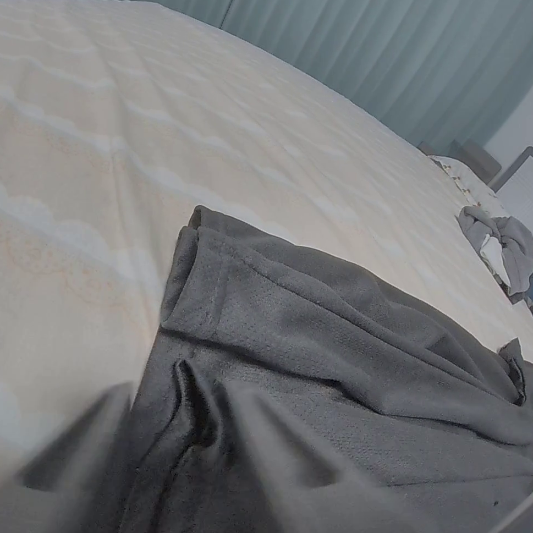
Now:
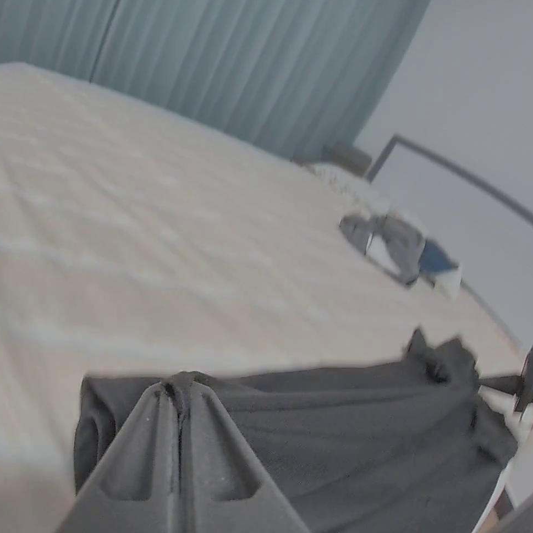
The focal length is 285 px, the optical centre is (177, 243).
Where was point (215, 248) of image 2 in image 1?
[337, 177]
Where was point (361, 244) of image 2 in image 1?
[476, 241]
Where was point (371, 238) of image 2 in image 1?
[487, 237]
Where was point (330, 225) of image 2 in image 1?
[449, 213]
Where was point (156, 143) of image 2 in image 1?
[285, 85]
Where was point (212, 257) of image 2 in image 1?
[333, 182]
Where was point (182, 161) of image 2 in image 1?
[310, 106]
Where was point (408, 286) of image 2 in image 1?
[513, 301]
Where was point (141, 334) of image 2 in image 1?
[258, 211]
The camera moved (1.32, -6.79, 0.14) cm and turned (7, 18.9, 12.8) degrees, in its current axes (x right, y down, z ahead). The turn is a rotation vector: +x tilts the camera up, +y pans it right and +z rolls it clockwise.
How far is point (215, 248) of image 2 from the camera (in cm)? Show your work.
In image 1: (337, 177)
Lens distortion: too large to triangulate
Estimated depth ≈ 33.8 cm
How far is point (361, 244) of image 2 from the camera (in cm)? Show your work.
In image 1: (476, 241)
Lens distortion: too large to triangulate
Estimated depth ≈ 60.6 cm
